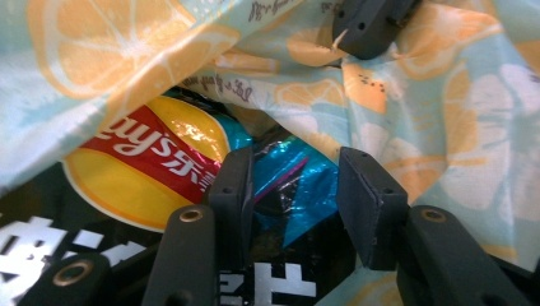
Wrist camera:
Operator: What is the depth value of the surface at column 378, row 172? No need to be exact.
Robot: About 3 in.
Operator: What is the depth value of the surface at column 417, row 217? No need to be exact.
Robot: About 3 in.
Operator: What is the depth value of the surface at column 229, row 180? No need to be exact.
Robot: About 3 in.
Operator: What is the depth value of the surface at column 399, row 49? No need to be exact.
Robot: About 6 in.
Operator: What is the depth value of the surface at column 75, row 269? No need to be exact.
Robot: About 2 in.
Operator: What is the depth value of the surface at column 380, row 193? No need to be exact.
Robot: About 3 in.
